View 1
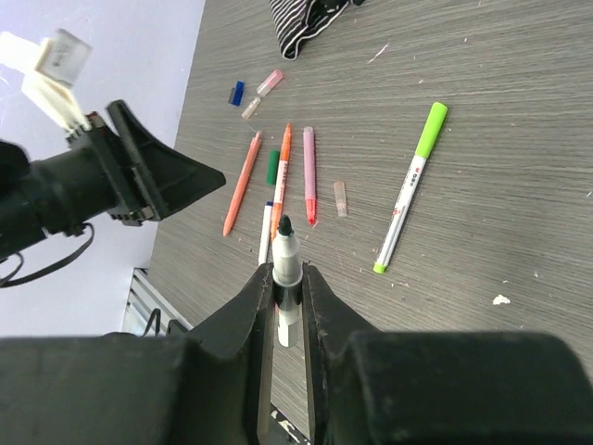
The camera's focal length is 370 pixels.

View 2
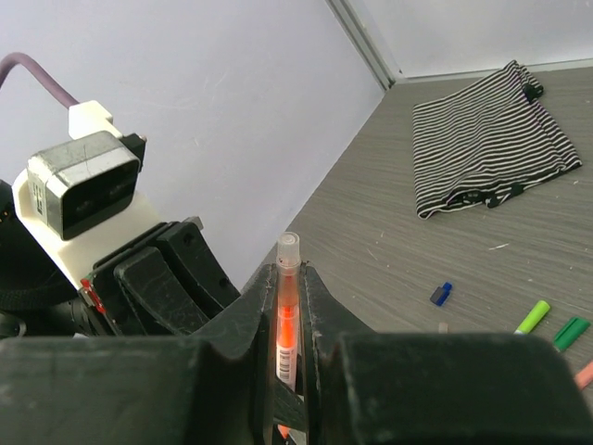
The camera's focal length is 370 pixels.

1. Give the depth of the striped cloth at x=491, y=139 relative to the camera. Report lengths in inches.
22.3 in
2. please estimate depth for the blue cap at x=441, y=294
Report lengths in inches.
18.8 in
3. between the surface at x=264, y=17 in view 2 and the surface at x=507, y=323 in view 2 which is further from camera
the surface at x=264, y=17 in view 2
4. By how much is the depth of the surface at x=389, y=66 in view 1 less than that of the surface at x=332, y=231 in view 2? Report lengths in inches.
14.8 in
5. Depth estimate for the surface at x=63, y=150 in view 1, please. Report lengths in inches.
23.7 in
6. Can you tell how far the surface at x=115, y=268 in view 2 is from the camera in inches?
7.0 in
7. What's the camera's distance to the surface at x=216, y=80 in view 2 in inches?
28.0 in
